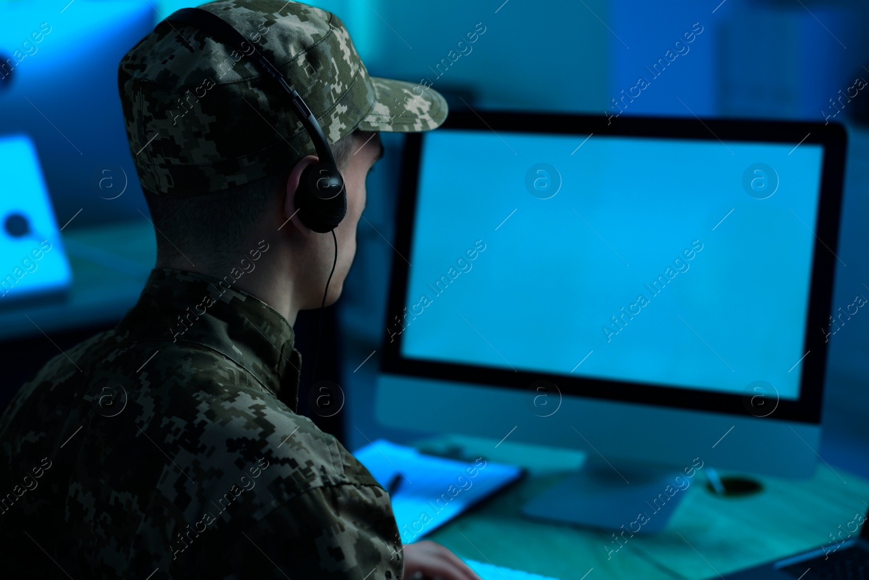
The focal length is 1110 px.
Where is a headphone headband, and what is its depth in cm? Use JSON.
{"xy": [260, 63], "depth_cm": 101.9}
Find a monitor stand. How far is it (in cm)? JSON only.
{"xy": [615, 496], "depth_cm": 139.3}
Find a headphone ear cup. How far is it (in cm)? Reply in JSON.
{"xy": [321, 197], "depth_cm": 105.1}
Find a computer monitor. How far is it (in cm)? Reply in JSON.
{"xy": [619, 288], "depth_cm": 136.6}
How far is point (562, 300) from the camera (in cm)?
139.2
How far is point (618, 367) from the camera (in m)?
1.364
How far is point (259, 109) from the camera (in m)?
1.024
